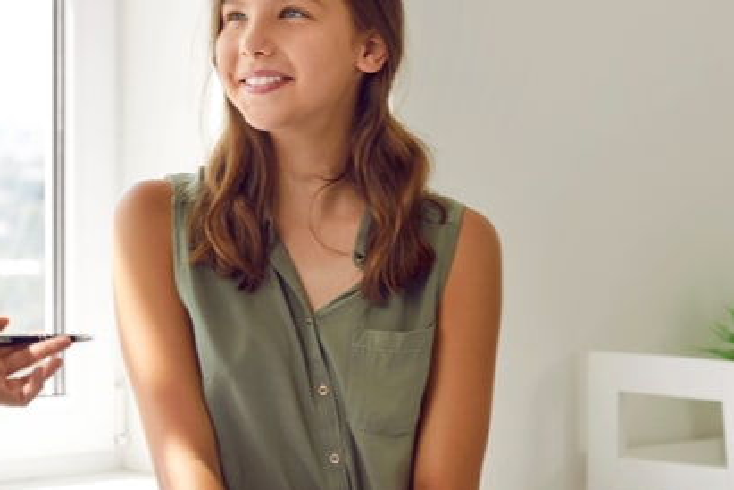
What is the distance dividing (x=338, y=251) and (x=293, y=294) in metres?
0.07

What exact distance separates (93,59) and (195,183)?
2.37ft

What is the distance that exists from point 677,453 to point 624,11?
599 millimetres

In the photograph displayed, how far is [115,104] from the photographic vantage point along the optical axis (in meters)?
2.51

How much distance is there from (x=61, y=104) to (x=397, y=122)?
2.59 ft

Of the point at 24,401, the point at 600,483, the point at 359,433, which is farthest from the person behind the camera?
the point at 600,483

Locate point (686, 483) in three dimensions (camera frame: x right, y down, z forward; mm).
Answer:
(392, 295, 2275)

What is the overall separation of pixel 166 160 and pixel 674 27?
0.73 meters

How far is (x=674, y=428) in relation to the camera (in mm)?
2553

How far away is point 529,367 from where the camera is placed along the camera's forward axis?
2353mm

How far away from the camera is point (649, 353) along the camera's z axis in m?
2.53

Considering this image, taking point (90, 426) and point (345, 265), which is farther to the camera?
point (90, 426)

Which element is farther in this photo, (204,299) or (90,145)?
(90,145)

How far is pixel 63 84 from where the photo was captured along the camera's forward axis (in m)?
2.49

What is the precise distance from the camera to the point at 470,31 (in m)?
2.29

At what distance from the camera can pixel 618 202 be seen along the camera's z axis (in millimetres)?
2495

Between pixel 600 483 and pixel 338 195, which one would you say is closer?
pixel 338 195

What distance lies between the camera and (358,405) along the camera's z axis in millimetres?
1716

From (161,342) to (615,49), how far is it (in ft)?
3.29

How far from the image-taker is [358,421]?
1711mm

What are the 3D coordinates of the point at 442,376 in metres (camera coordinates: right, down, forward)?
(0.07, 0.13, 1.75)

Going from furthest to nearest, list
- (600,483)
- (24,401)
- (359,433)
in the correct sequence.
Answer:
(600,483) → (359,433) → (24,401)

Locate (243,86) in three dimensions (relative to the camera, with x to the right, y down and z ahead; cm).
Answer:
(-12, -16, 179)
